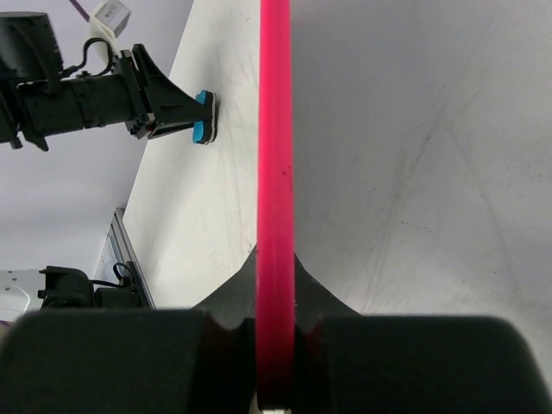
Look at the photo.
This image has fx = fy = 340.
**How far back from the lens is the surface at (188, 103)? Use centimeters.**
Roughly 43.5 cm.

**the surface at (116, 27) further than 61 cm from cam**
No.

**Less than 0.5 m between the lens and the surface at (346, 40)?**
Yes.

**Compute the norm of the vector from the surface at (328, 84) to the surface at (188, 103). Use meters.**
Roughly 0.206 m.

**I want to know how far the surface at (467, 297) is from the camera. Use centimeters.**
Roughly 19.2 cm.

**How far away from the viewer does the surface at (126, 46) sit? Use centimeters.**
Roughly 66.7 cm.

